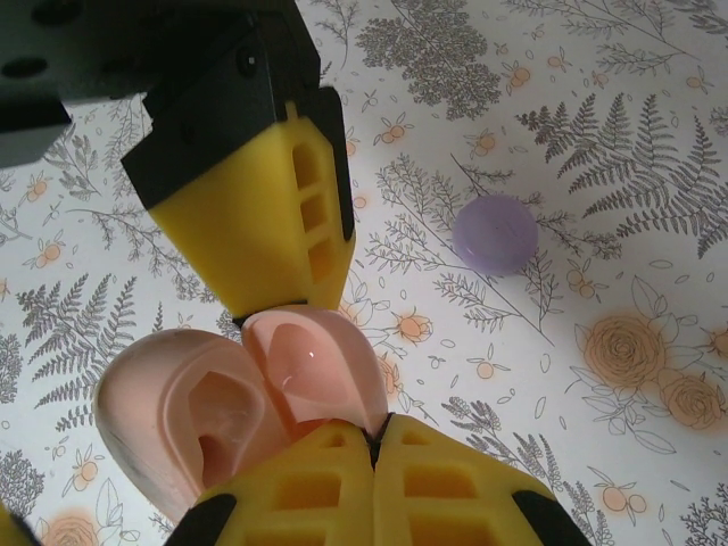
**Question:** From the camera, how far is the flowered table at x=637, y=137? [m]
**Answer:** 0.284

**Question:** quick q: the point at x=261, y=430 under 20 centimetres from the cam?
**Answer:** Yes

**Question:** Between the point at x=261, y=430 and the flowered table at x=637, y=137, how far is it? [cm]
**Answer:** 30.1

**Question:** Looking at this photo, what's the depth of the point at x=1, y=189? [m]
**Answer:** 0.341

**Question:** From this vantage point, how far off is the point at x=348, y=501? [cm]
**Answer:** 6.1

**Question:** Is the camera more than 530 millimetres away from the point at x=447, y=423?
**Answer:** No

